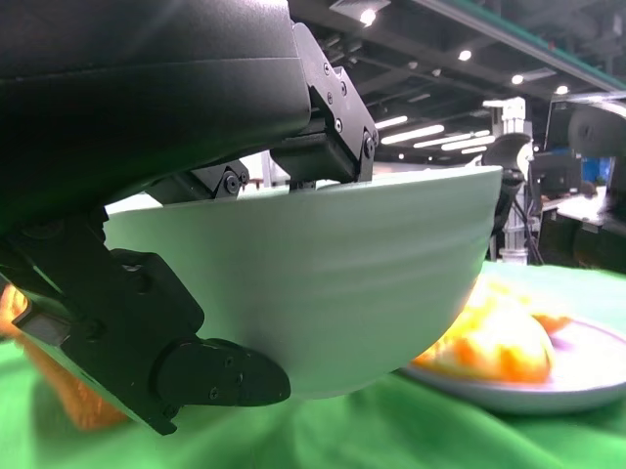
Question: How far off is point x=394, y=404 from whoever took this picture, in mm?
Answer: ~263 mm

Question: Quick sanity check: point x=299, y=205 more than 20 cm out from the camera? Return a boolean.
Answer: false

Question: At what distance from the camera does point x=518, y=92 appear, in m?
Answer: ~5.787 m

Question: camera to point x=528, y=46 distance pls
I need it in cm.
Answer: ~464.5 cm

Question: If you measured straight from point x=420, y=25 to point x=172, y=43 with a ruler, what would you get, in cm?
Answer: ~506.5 cm

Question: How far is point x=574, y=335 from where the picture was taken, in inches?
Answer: ~13.7 in

